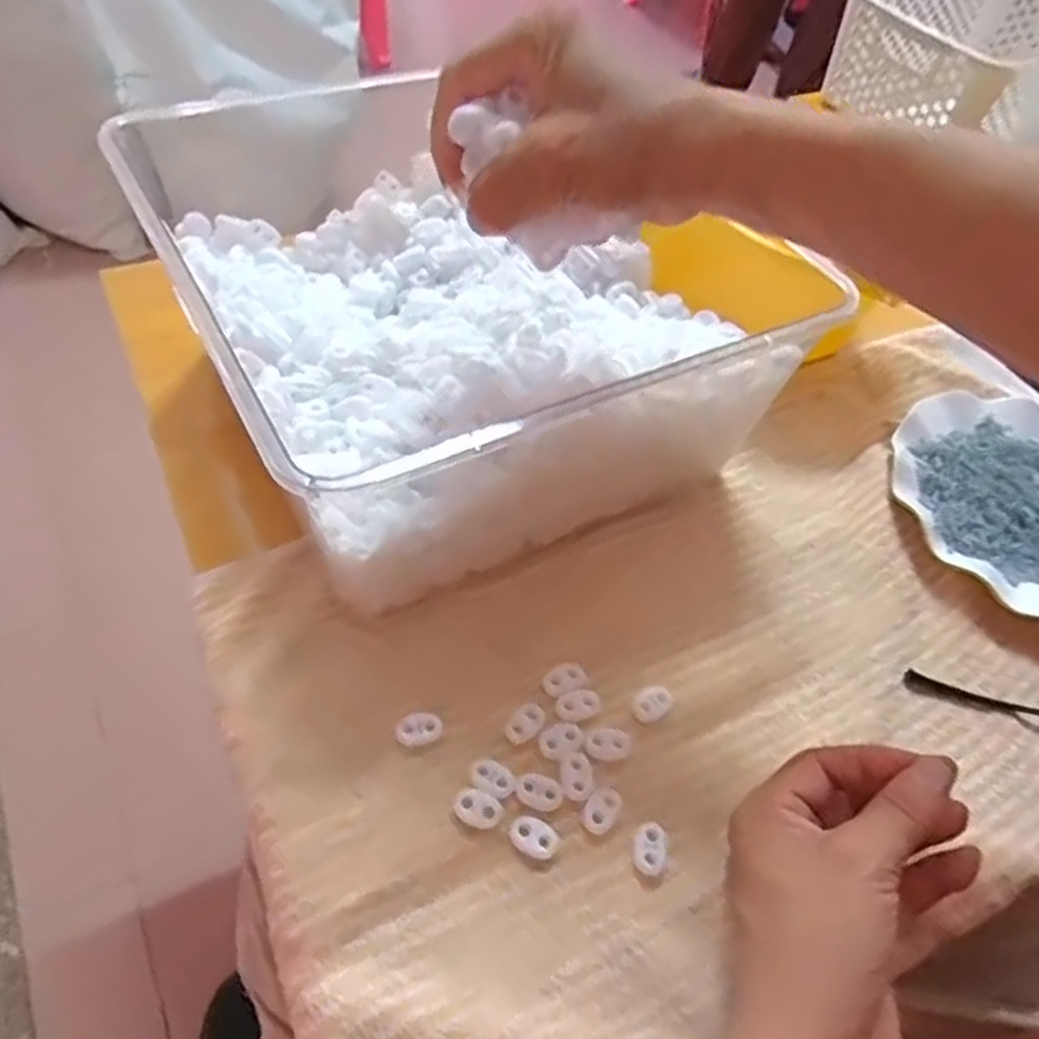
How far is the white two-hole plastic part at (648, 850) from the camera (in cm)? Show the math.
Opposite edges: (651, 822), (650, 878)
True span ≈ 2.5 cm
Apparent span = √((651 - 650)² + (878 - 822)²) = 56 px
Focal length ≈ 790 px
Depth = focal length · true span / apparent span = 790 · 2.5 / 56 = 35.3 cm
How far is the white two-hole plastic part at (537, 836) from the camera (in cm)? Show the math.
Opposite edges: (511, 824), (556, 852)
True span ≈ 2.4 cm
Apparent span = √((556 - 511)² + (852 - 824)²) = 53 px
Depth = focal length · true span / apparent span = 790 · 2.4 / 53 = 35.8 cm
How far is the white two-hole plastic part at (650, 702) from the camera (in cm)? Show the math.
Opposite edges: (632, 704), (673, 704)
True span ≈ 2.0 cm
Apparent span = 673 - 632 = 41 px
Depth = focal length · true span / apparent span = 790 · 2.0 / 41 = 38.5 cm
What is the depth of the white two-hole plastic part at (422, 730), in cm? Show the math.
Opposite edges: (394, 731), (443, 731)
True span ≈ 2.3 cm
Apparent span = 443 - 394 = 49 px
Depth = focal length · true span / apparent span = 790 · 2.3 / 49 = 37.1 cm
